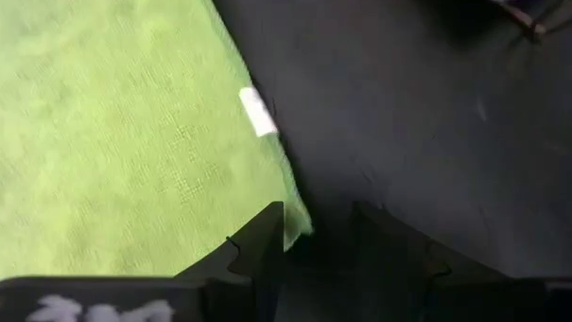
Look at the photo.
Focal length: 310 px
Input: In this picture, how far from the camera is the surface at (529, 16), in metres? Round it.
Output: That's 0.13 metres.
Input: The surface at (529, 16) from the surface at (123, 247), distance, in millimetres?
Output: Estimated: 209 millimetres.
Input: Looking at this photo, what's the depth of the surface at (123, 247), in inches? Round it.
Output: It's 6 inches away.
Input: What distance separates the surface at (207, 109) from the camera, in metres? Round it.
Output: About 0.15 metres from the camera.
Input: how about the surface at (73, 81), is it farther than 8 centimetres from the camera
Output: yes
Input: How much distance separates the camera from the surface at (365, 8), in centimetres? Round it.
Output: Its depth is about 14 centimetres.
